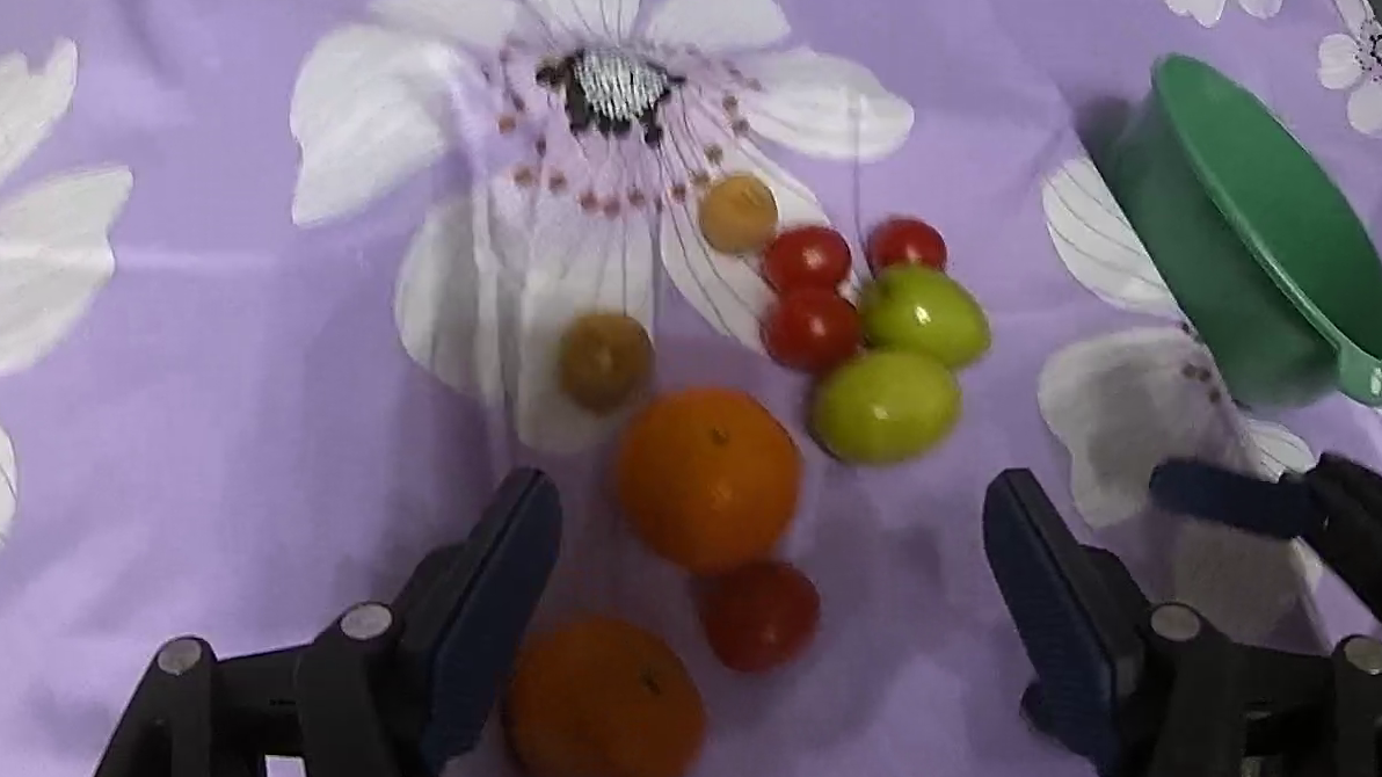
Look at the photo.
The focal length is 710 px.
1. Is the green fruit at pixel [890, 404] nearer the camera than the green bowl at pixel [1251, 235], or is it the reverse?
The green fruit.
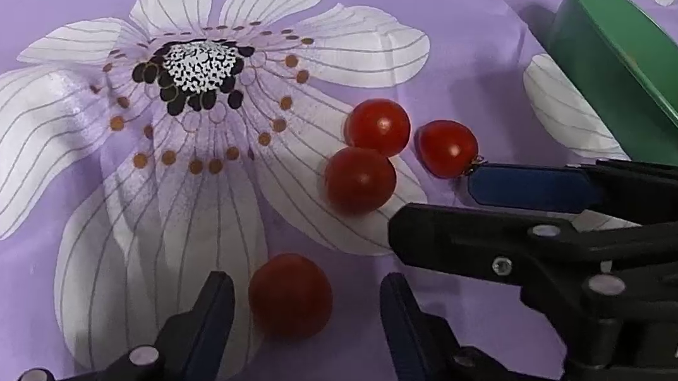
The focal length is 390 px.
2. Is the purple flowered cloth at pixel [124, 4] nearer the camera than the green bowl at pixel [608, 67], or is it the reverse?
The green bowl.
